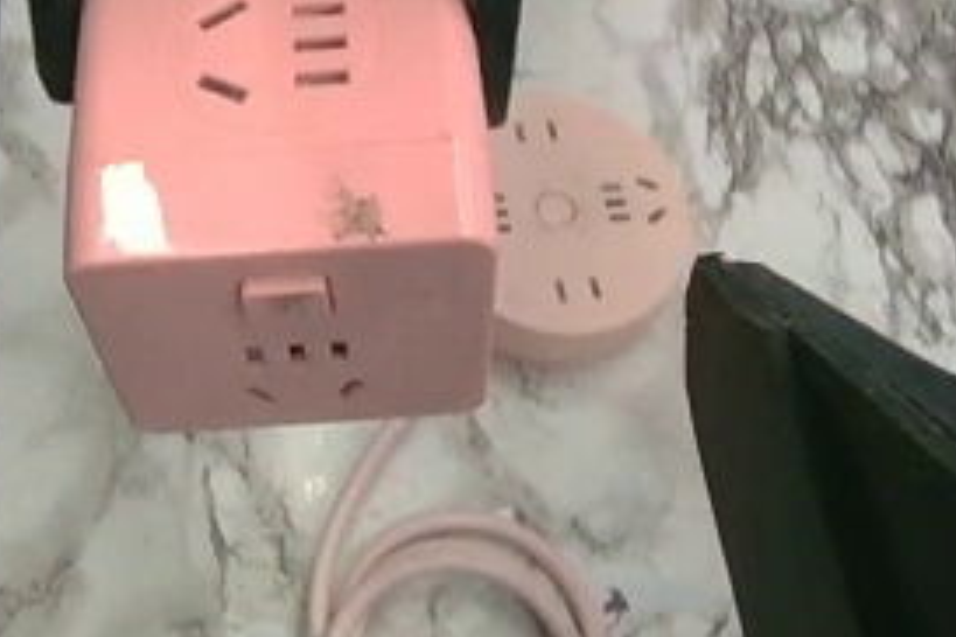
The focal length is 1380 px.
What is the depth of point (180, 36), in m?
0.199
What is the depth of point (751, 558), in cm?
12.8
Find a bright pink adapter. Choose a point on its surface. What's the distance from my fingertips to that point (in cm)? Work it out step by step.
Where the fingertips would meet: at (296, 298), depth ≈ 14.9 cm
Bright pink adapter: at (281, 194), depth ≈ 18.2 cm
Ahead = object depth - fingertip depth = 18.2 - 14.9 = 3.3 cm
Right of the fingertips ≈ -0.3 cm
Down from the fingertips ≈ -0.9 cm
Straight-line distance = √(ahead² + right² + down²) = √(3.3² + (-0.3)² + (-0.9)²) = 3.4 cm
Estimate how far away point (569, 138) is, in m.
0.522
